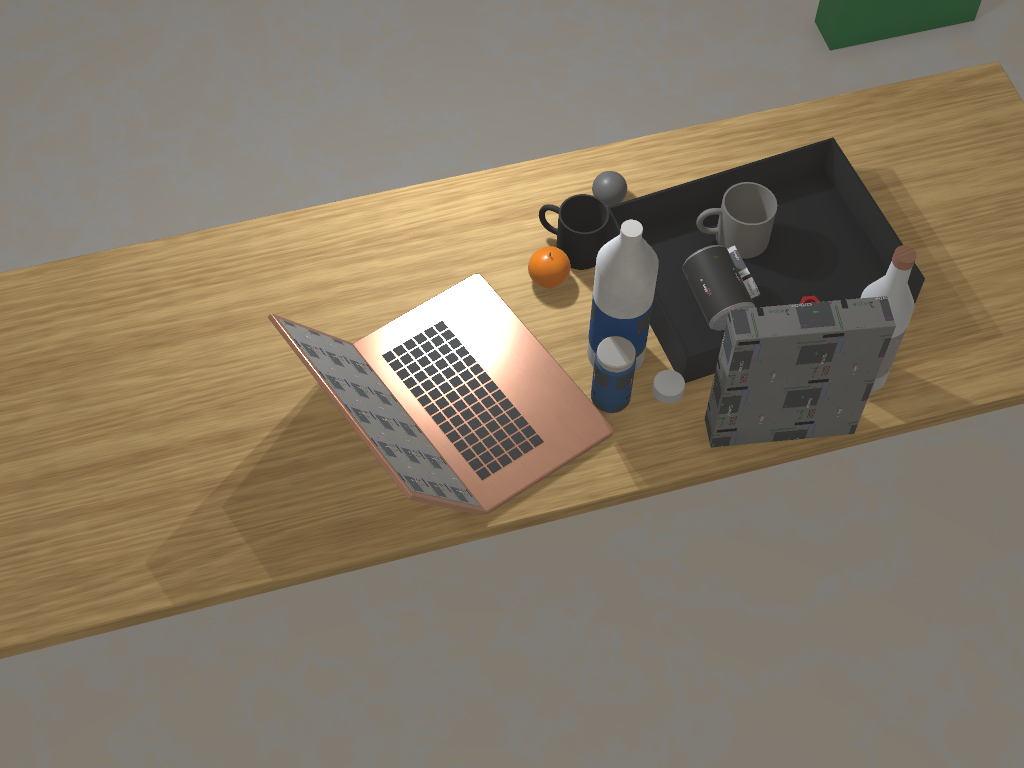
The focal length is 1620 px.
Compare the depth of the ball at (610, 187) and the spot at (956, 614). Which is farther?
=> the spot at (956, 614)
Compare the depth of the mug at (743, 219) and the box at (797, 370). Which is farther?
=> the mug
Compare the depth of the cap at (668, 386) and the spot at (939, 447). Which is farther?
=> the spot at (939, 447)
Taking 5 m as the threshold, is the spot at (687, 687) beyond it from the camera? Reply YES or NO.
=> NO
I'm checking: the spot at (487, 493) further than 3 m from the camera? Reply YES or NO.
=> NO
